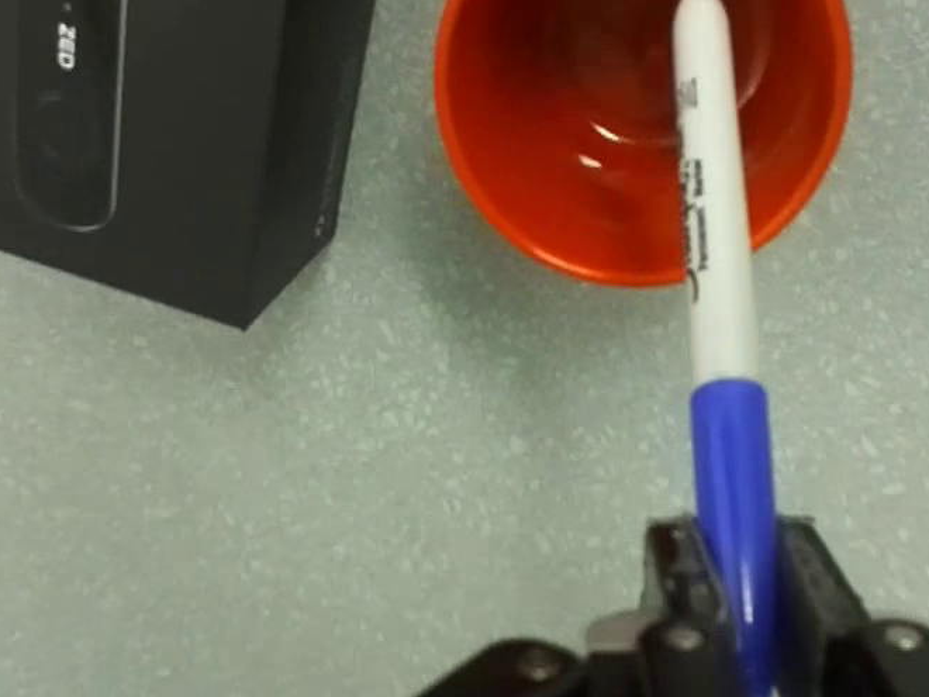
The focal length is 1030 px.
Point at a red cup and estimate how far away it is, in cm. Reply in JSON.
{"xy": [555, 26], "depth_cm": 27.4}
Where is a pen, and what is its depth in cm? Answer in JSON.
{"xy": [731, 427], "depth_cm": 16.7}
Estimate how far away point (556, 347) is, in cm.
35.0
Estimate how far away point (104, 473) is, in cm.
41.6
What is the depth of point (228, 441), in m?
0.40
